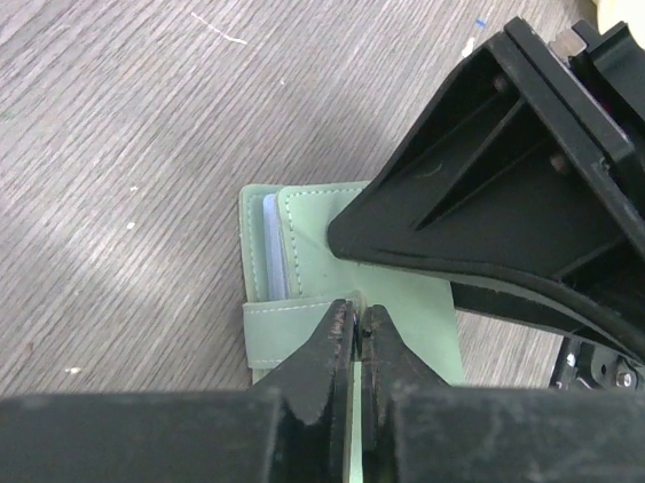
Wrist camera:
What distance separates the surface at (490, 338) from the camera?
24.6 cm
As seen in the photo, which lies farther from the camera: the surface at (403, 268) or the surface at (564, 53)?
the surface at (403, 268)
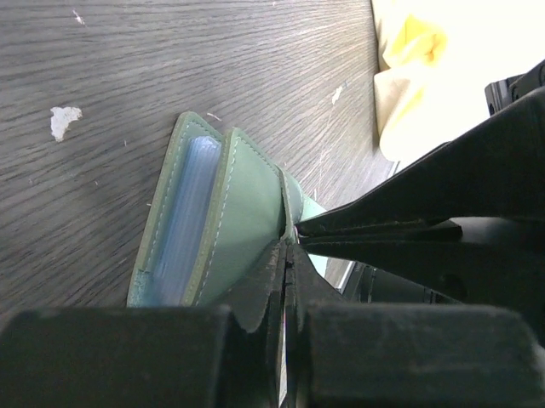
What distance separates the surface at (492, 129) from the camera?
7.2 cm
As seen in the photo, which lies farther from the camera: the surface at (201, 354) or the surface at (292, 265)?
the surface at (292, 265)
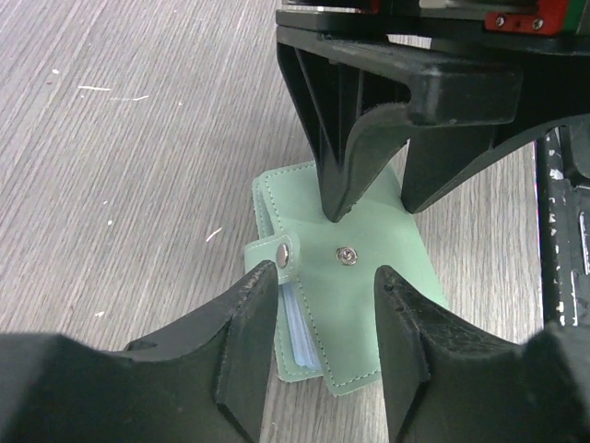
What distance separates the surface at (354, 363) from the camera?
15.7 cm
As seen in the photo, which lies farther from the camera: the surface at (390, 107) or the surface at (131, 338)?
the surface at (131, 338)
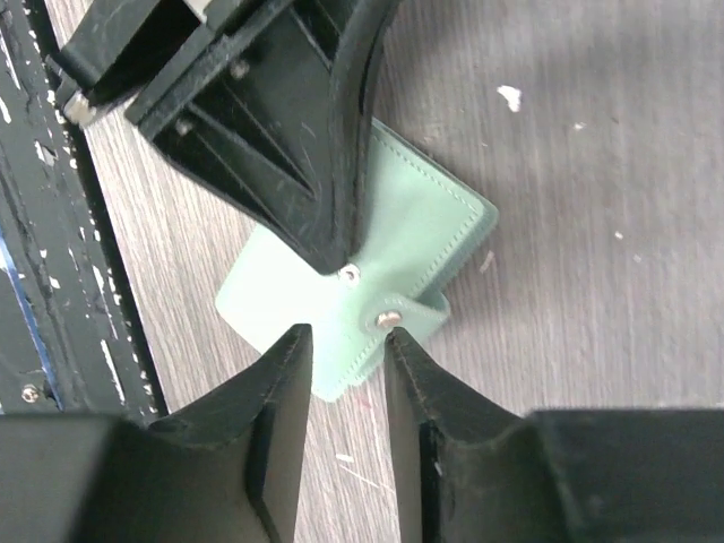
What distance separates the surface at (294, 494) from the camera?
11.2 cm
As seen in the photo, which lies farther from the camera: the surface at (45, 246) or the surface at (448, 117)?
the surface at (45, 246)
